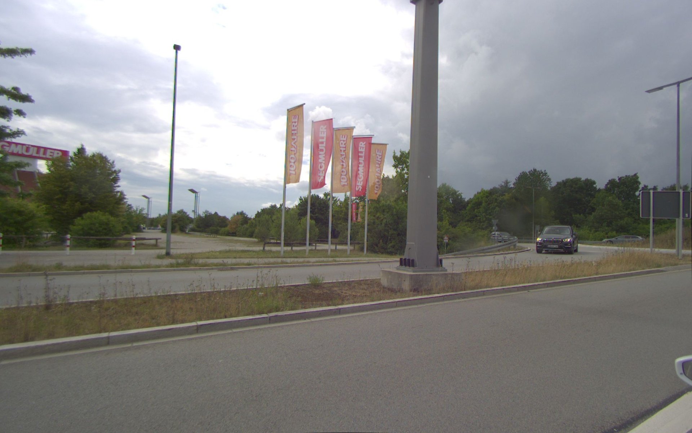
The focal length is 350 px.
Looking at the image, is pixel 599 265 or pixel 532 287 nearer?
pixel 532 287

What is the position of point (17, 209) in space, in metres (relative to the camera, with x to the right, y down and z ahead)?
(-21.45, -0.58, 22.97)

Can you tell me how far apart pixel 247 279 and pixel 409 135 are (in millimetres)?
5002

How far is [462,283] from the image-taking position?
7.69m

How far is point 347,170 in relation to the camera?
2238cm

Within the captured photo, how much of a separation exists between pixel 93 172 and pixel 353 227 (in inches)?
1435

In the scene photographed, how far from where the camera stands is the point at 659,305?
251 inches

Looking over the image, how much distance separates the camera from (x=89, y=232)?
23.6 meters

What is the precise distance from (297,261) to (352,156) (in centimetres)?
1338

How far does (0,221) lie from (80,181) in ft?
40.8

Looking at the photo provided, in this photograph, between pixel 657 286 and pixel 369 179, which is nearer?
pixel 657 286

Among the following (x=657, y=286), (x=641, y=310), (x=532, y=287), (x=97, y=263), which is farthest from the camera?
(x=97, y=263)

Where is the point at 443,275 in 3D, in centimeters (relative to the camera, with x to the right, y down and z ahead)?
(203, 115, 761)

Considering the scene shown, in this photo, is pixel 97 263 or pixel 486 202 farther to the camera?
pixel 486 202

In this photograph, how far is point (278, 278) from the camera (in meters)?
8.83

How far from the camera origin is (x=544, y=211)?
235ft

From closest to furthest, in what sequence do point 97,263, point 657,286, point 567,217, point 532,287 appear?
1. point 532,287
2. point 657,286
3. point 97,263
4. point 567,217

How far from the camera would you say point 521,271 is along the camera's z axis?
30.5 ft

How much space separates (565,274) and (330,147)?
1665 cm

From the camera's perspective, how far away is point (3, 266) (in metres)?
8.85

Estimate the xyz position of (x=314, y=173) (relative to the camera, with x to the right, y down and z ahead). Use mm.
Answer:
(-2078, -2637, 21269)

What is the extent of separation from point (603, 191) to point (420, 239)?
70249 mm

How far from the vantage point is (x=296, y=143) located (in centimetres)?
1917
